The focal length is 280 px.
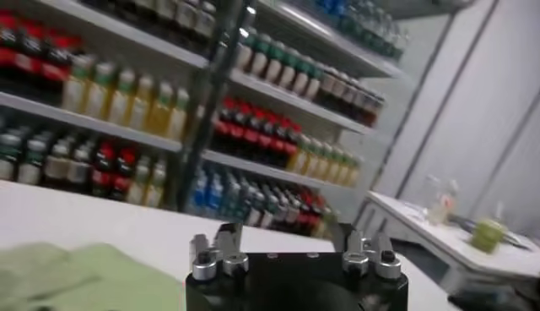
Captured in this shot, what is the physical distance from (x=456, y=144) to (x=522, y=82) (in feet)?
3.345

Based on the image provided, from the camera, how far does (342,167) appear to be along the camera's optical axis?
1.533 meters

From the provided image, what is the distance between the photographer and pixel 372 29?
1.392 metres

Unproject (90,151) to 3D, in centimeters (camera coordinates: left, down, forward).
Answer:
(71.9, -3.3, 110.6)

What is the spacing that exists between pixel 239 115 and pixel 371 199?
793 mm

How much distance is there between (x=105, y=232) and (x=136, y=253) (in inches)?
2.14

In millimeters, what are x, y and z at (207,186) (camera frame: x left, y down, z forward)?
(295, 124, 1323)

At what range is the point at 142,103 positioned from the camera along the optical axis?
1.081 metres

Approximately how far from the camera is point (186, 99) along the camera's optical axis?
45.43 inches

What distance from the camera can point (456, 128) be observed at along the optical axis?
2948 mm

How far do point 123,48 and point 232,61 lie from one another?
56.2 cm

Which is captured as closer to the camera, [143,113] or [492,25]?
[143,113]

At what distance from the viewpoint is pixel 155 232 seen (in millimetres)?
421

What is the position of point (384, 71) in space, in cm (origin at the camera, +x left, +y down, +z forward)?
(-63.1, -48.8, 153.2)

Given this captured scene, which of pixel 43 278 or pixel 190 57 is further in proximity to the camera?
pixel 190 57

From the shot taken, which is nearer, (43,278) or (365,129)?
(43,278)

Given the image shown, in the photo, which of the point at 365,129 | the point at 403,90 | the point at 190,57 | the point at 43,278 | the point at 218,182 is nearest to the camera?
the point at 43,278

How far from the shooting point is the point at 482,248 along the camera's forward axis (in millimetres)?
1175

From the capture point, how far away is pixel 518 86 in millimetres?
3053

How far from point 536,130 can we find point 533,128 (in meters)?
0.075

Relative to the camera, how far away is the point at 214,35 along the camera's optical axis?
109.6 centimetres

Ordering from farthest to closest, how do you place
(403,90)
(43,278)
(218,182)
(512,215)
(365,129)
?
(512,215) > (403,90) > (365,129) > (218,182) > (43,278)

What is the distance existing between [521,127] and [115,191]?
13.830ft
